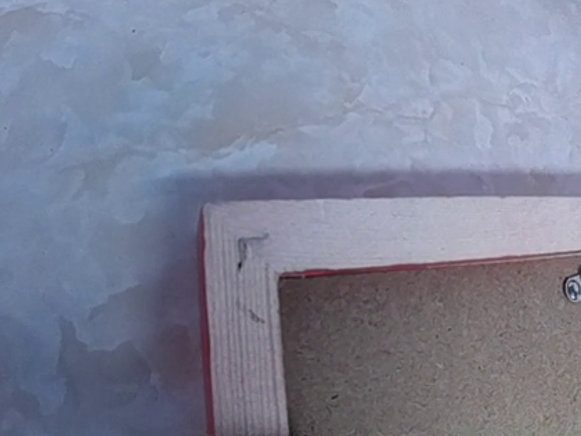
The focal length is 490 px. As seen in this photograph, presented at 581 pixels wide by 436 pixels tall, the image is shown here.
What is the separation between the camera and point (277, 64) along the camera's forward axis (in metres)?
0.139

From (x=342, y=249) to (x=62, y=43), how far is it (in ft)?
0.322

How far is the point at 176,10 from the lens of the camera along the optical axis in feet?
0.451

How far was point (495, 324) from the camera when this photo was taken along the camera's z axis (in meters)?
0.118

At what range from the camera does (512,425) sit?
4.38 inches

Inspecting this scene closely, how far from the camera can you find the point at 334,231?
4.15 inches

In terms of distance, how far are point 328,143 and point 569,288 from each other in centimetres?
8.3

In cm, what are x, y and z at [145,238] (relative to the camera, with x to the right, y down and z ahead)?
(-3.5, 0.5, 11.5)

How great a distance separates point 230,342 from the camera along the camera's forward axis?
93mm

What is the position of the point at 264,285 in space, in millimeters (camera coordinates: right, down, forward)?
(-5, 14, 98)

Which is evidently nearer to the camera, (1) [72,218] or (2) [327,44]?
(1) [72,218]

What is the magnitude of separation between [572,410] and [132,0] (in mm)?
178

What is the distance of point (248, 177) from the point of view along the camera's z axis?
12.6 centimetres

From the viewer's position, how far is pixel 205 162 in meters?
0.125

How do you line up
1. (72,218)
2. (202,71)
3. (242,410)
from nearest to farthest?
(242,410) < (72,218) < (202,71)

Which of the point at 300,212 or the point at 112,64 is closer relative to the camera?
the point at 300,212

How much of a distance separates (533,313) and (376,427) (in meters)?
0.055

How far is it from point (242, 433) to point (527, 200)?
0.093m

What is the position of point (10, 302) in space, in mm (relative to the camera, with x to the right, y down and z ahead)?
(-66, 20, 102)

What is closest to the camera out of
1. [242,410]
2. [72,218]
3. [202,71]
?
[242,410]

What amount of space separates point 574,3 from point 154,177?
0.691ft

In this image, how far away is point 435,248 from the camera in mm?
110

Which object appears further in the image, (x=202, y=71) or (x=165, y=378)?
(x=202, y=71)
